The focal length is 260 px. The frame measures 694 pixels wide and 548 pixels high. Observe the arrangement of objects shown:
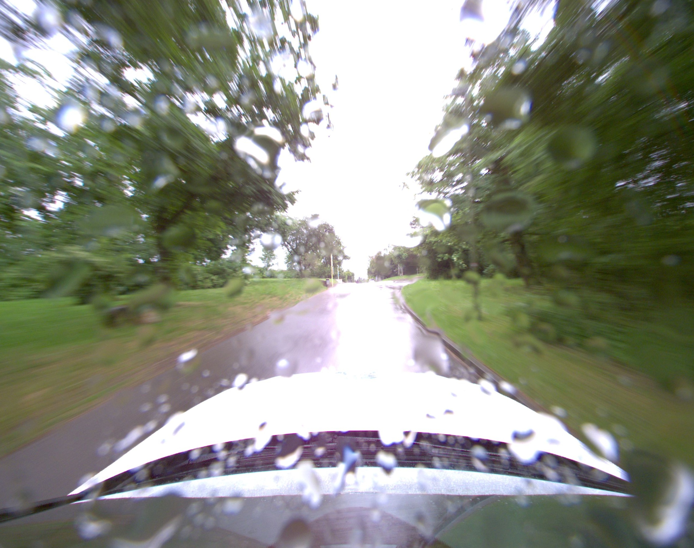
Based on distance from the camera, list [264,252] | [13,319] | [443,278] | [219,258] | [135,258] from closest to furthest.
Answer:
[13,319], [135,258], [219,258], [443,278], [264,252]

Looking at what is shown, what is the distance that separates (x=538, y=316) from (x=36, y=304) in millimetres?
15462

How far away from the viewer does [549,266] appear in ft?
44.2

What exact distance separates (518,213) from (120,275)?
1506 cm

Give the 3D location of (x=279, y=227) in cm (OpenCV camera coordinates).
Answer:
(-634, -389, 2271)

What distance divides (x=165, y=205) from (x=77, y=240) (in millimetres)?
9351

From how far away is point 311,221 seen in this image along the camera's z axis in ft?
81.2

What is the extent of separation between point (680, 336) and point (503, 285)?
11669 mm

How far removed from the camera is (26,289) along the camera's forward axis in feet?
34.3

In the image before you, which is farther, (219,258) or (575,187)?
(219,258)

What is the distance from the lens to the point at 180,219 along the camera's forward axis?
932 cm

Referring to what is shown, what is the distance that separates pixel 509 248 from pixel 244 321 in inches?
552

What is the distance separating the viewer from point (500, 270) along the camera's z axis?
20.0m

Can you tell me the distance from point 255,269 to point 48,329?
3868 cm

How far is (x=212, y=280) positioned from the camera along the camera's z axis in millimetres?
16613

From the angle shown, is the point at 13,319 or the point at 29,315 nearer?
the point at 13,319

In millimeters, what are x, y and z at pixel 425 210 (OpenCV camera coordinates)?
(4287, -3520, 15070)

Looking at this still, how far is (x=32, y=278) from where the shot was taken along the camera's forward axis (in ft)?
36.4

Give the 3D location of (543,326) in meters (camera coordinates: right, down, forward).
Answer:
(3.34, 0.92, 4.51)

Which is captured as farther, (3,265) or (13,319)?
(3,265)

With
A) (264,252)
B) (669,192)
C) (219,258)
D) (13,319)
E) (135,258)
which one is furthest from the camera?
(264,252)

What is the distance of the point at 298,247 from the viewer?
26.6 m

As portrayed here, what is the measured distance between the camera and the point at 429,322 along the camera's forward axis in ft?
22.5
